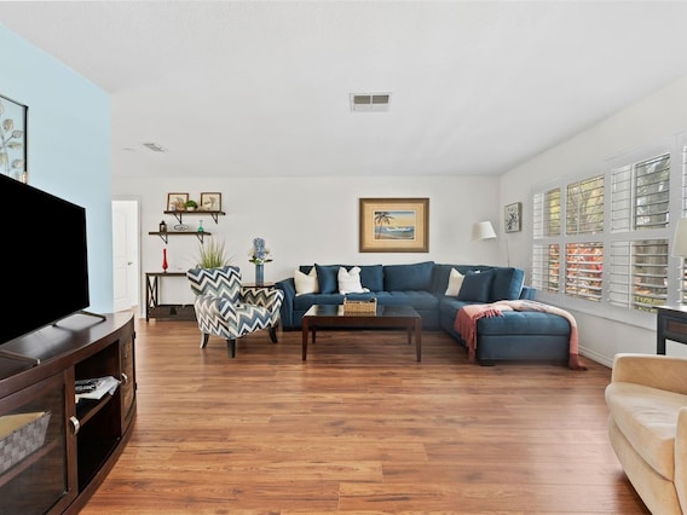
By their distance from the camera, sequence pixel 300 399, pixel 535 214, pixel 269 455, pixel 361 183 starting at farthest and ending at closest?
pixel 361 183 → pixel 535 214 → pixel 300 399 → pixel 269 455

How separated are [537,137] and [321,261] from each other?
11.4 feet

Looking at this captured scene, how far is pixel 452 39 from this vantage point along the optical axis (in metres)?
1.99

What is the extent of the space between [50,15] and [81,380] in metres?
1.90

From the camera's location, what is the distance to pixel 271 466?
1.80 metres

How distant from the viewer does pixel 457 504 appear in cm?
151

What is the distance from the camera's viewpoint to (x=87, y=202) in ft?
8.13

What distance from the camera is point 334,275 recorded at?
5275 millimetres

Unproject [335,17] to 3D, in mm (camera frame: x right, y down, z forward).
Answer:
(-39, -1243, 1835)

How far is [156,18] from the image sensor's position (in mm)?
1870

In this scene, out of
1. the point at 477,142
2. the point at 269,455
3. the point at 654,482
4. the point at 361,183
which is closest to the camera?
the point at 654,482

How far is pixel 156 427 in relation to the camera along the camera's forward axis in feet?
7.25

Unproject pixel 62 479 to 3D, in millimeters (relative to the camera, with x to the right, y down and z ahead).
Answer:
(-1115, 882, 1437)

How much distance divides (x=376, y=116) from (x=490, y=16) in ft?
4.70

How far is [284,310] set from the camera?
474 cm

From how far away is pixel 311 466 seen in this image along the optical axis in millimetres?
1790

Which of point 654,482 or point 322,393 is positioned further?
point 322,393

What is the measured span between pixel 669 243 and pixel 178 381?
4045 mm

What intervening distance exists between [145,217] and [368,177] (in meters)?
3.65

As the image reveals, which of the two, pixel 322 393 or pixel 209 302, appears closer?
pixel 322 393

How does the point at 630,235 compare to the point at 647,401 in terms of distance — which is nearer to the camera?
the point at 647,401

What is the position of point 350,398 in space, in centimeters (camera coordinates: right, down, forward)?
(5, 103, 259)

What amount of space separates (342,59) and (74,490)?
2.56m
